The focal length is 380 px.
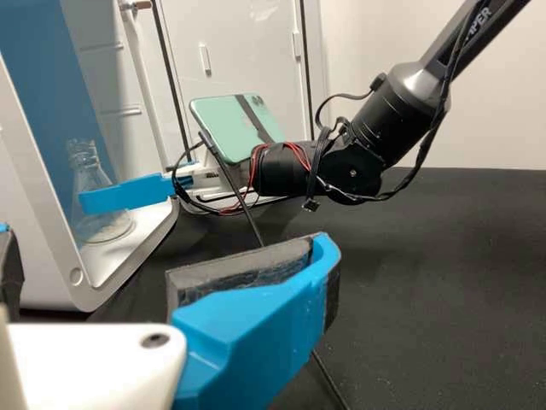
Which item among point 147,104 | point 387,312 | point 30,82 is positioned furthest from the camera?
point 147,104

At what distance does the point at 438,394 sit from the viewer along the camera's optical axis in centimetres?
29.8

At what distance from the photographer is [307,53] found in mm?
586

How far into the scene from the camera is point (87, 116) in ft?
1.796

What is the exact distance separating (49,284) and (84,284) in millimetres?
32

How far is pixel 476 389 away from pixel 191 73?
501mm

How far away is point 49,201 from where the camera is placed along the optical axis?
1.234ft

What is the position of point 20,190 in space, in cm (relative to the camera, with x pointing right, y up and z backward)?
(-22.8, 1.4, -35.3)

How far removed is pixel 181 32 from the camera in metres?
0.533

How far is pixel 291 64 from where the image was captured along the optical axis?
0.586 m

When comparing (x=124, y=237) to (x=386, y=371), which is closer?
(x=386, y=371)

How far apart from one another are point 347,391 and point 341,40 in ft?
1.863

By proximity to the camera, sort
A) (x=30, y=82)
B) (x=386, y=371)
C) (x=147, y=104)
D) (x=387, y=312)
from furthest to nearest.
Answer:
(x=147, y=104) → (x=30, y=82) → (x=387, y=312) → (x=386, y=371)

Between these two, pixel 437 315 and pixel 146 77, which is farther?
pixel 146 77

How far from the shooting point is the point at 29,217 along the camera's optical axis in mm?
364

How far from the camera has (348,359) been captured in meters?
0.338

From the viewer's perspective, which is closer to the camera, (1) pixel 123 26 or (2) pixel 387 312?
(2) pixel 387 312

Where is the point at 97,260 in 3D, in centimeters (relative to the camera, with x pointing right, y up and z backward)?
(-22.0, -6.8, -48.8)

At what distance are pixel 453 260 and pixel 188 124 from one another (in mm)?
408

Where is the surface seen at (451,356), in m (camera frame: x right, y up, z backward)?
(0.153, -0.127, -0.327)

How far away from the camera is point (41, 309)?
0.446 m

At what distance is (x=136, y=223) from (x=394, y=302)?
381 millimetres

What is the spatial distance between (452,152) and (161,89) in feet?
1.647
